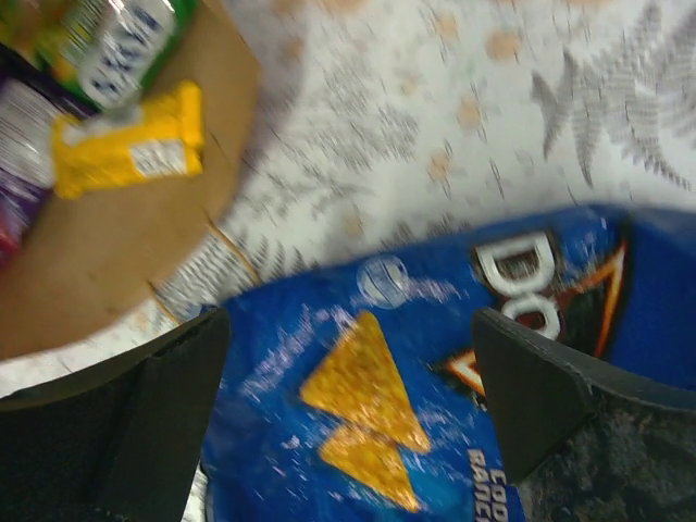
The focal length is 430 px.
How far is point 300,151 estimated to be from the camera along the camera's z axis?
0.929ft

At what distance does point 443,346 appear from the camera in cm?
21.2

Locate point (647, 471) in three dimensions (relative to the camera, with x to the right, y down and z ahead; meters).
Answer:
(0.044, 0.031, 0.061)

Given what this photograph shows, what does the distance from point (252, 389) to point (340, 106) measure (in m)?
0.19

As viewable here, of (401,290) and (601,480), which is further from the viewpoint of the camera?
(401,290)

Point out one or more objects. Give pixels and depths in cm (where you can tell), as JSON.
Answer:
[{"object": "purple packet", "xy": [16, 120]}, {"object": "green packet", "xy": [120, 33], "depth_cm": 29.3}]

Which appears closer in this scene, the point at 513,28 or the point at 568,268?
the point at 568,268

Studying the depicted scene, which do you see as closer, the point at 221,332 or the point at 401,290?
the point at 221,332

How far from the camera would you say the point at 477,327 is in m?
0.14

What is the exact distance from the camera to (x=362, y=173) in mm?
267

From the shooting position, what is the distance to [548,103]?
23.4 cm

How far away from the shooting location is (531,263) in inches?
7.63

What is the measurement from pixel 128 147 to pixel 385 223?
0.19m

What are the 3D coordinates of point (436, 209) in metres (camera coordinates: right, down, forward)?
(0.052, -0.030, 0.250)

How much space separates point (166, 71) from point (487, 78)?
23.3cm

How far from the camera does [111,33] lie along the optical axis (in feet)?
0.96

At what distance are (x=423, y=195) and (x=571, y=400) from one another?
18.4 centimetres

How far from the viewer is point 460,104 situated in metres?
0.25
